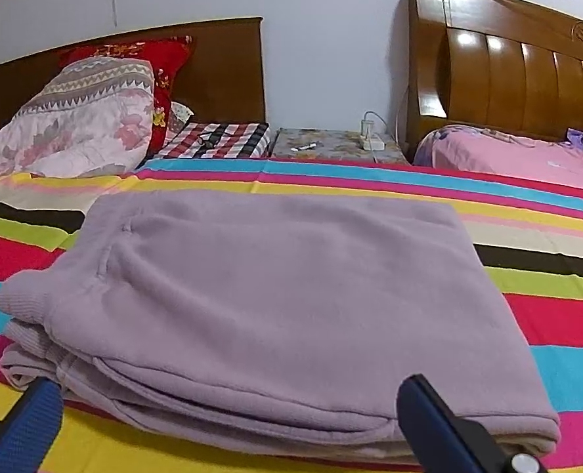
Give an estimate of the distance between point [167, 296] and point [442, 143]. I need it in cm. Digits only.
126.6
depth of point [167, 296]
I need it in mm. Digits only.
224
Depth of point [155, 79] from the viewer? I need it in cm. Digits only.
137.5
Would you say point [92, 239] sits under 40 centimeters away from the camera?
Yes
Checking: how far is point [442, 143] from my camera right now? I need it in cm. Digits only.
129.2
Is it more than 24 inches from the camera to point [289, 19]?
Yes
